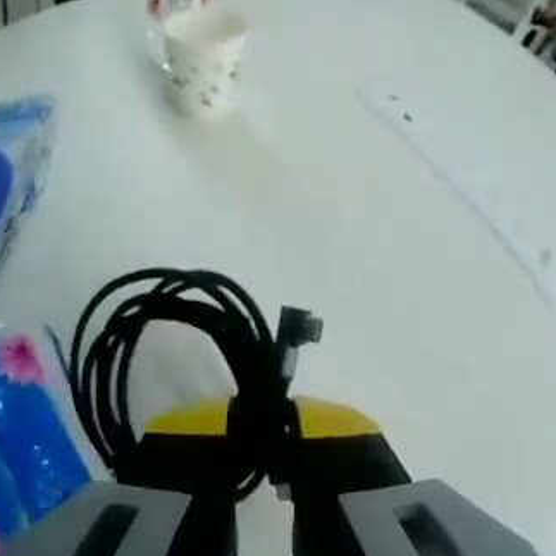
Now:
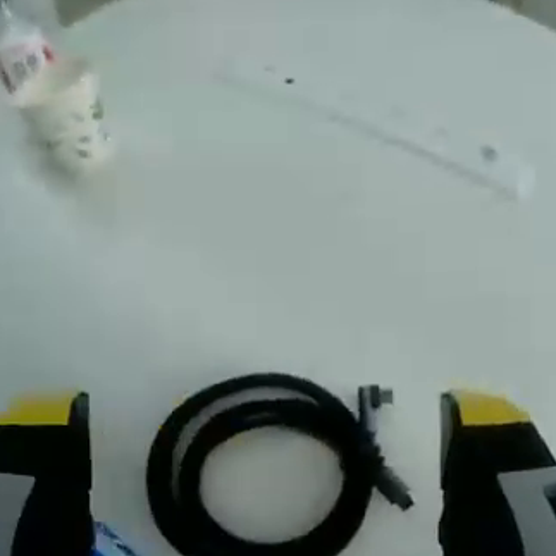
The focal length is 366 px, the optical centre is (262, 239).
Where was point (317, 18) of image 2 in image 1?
[445, 66]
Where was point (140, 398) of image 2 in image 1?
[186, 341]
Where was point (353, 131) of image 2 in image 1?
[446, 187]
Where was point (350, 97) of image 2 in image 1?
[452, 154]
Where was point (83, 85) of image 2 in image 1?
[235, 42]
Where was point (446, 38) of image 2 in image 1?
[548, 135]
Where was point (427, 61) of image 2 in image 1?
[526, 149]
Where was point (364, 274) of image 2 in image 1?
[413, 313]
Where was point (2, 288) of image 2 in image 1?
[81, 189]
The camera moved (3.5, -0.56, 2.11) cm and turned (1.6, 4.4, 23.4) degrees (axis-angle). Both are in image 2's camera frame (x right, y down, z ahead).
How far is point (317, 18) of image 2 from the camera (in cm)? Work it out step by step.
In image 1: (445, 66)
Lens distortion: too large to triangulate
Estimated depth ≈ 43.1 cm
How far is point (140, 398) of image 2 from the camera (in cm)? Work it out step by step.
In image 1: (186, 341)
Lens distortion: too large to triangulate
Estimated depth ≈ 17.6 cm
